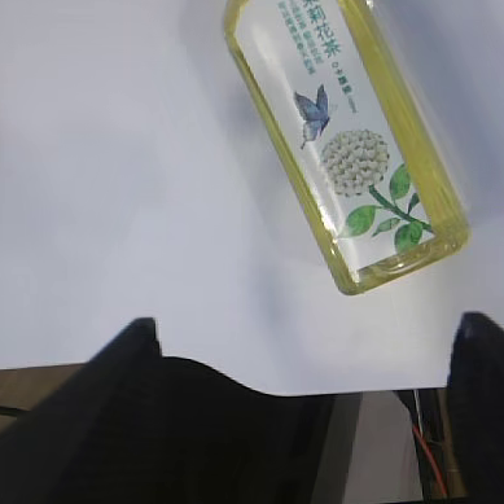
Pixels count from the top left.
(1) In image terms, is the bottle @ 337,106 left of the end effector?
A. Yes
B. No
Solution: B
